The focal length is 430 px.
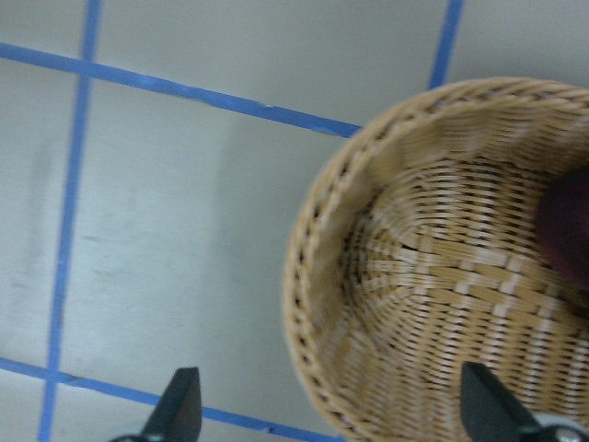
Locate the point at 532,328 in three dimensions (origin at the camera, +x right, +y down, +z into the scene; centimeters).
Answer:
(16.5, 7.9, 30.2)

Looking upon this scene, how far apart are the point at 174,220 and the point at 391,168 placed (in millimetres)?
157

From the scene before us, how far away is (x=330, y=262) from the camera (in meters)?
0.285

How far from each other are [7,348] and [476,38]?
0.414m

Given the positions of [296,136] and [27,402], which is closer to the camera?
[296,136]

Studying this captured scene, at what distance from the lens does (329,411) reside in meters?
0.256

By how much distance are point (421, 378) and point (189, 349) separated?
0.573 feet

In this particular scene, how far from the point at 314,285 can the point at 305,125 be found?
111mm

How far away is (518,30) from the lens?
0.279m

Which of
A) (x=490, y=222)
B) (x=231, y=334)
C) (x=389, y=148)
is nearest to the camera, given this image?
(x=389, y=148)

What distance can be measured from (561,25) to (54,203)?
0.371 metres

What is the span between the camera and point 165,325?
0.322 meters

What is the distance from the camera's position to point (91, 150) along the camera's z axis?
30.1cm

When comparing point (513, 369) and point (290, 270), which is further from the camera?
point (513, 369)

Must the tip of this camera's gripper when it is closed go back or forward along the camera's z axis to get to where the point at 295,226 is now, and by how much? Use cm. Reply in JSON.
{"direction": "forward", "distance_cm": 8.2}

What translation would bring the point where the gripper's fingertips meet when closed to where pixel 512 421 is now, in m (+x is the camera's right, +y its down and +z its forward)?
(0.045, -0.007, -0.049)

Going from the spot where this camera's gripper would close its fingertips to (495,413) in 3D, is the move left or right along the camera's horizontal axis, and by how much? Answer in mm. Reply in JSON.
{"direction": "right", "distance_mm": 44}

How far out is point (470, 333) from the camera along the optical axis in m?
0.304

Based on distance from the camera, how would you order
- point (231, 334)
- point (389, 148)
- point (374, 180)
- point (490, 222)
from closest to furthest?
point (389, 148) < point (374, 180) < point (490, 222) < point (231, 334)

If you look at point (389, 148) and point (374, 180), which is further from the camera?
point (374, 180)

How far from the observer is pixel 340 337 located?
292mm

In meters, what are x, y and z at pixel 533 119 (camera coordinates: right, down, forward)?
(0.132, -0.056, 0.241)

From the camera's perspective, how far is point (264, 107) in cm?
29.2

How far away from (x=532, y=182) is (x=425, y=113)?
11.2cm

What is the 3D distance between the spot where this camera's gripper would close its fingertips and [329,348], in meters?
0.115

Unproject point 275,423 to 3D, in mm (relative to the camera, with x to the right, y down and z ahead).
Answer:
(-19, 161, 333)

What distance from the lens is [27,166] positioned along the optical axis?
304 mm
